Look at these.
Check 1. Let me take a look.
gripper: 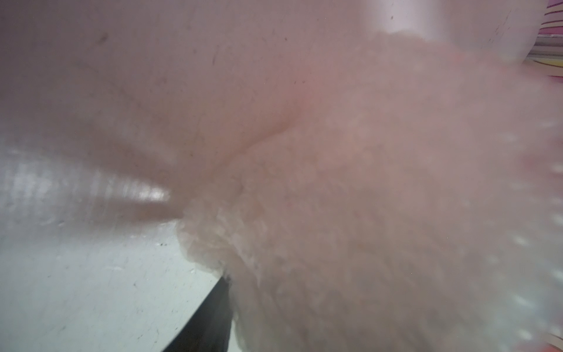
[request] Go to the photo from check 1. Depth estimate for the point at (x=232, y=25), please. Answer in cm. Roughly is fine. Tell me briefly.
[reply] It's roughly 7 centimeters from the lens.
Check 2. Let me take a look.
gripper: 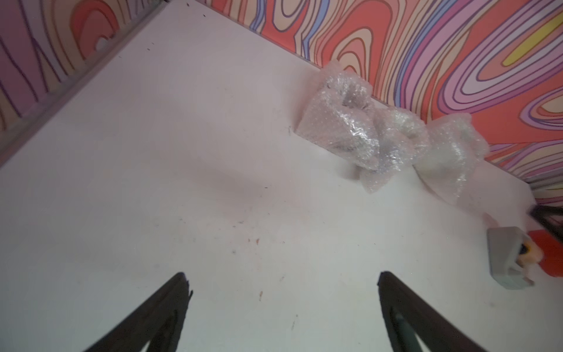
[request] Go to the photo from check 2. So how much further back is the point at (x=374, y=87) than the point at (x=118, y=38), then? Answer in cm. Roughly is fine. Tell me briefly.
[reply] by 17 centimeters
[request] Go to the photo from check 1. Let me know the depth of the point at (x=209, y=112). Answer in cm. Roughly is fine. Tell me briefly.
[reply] I'd estimate 8 centimeters.
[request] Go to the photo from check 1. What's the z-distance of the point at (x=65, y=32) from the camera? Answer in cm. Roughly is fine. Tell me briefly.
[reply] Depth: 5 centimeters.
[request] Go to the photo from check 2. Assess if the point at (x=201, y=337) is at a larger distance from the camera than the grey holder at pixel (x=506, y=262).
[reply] No
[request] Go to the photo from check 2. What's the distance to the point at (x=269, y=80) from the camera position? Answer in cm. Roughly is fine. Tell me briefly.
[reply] I'd estimate 41 centimeters.
